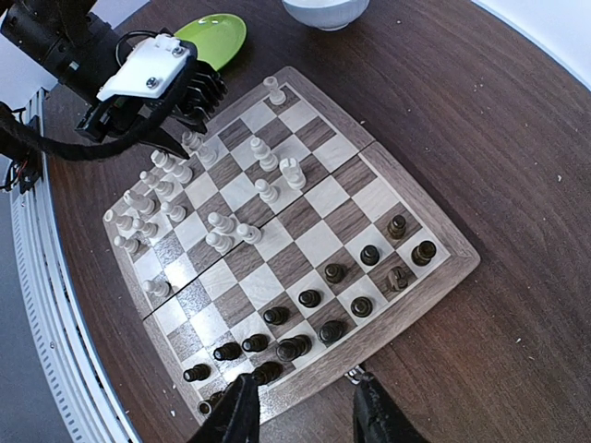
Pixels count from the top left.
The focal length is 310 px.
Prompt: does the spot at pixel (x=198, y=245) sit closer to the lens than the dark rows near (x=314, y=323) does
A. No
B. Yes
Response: A

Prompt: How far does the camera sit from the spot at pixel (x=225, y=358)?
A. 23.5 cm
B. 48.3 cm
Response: A

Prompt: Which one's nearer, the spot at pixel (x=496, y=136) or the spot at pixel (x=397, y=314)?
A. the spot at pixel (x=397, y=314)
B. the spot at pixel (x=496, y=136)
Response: A

